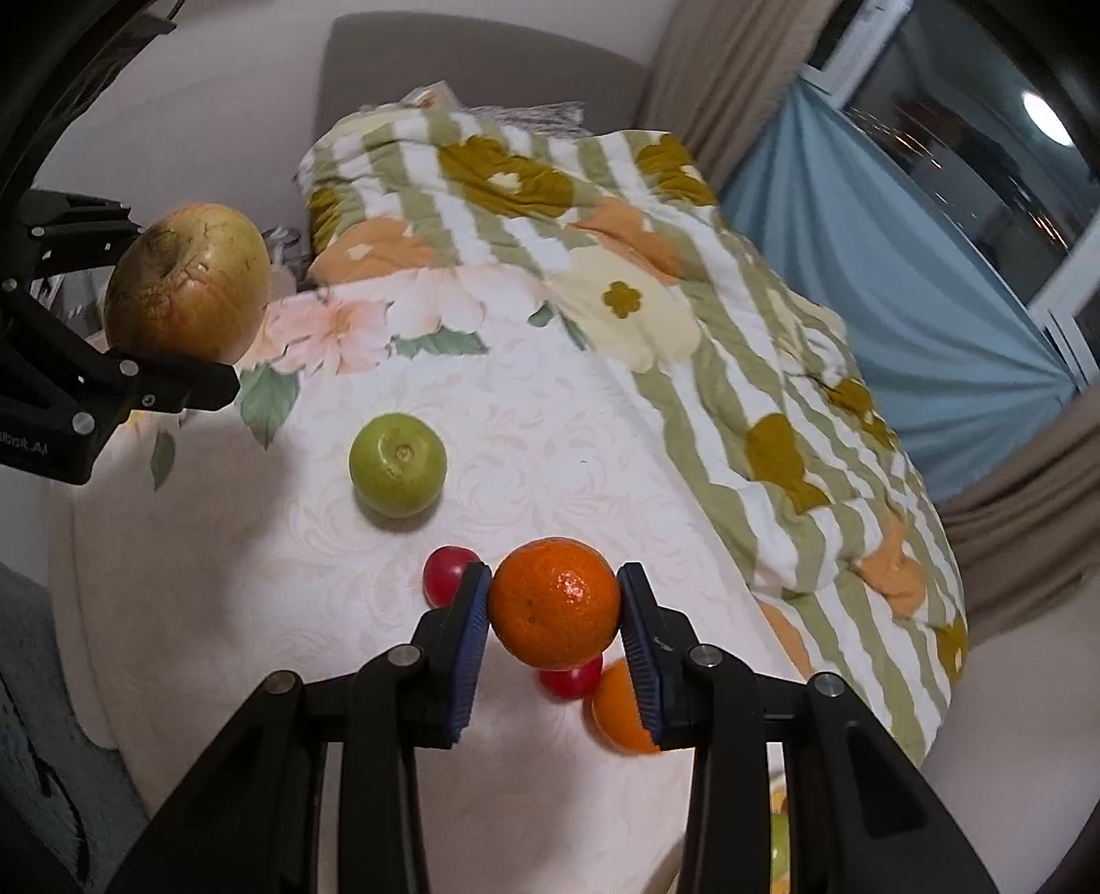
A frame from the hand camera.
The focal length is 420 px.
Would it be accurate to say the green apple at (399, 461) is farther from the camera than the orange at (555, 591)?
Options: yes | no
yes
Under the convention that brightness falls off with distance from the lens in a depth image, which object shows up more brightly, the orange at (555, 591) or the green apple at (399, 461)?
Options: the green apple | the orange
the orange
